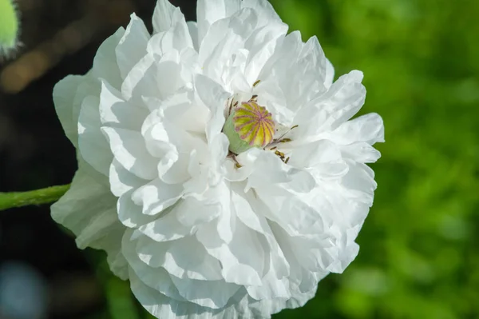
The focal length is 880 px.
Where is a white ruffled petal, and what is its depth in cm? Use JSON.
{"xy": [92, 219], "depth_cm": 27.6}
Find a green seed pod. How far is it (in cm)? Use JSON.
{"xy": [249, 128], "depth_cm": 26.5}
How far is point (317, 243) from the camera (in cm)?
26.4
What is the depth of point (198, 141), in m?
0.267
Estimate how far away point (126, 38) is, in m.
0.263
